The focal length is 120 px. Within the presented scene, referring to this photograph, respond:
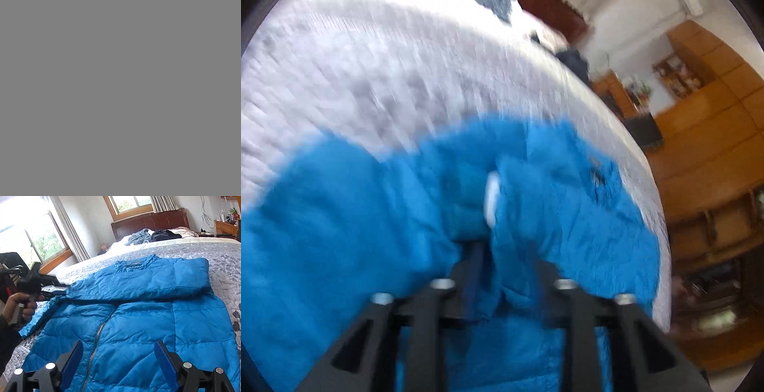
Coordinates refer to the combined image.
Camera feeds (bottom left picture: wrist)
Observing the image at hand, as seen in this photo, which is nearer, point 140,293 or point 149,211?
point 140,293

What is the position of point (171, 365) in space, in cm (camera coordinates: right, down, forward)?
(3.7, 5.0, 7.0)

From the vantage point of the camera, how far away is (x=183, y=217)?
2.068 metres

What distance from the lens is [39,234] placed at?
1.563m

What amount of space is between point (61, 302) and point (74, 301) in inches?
2.40

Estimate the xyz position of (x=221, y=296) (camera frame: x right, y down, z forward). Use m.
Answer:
(0.222, -0.003, 0.199)

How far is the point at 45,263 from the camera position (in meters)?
1.686

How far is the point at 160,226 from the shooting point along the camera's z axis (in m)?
2.388

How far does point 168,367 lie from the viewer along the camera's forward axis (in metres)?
0.074

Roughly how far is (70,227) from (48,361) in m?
2.364

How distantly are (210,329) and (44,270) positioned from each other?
6.705ft

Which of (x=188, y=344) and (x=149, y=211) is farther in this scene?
(x=149, y=211)

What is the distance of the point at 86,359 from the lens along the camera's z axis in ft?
0.563

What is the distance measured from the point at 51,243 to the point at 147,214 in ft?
6.897

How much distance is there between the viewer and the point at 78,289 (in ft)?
1.274

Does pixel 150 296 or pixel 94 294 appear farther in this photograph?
pixel 94 294

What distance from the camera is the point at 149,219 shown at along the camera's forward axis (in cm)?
236.5
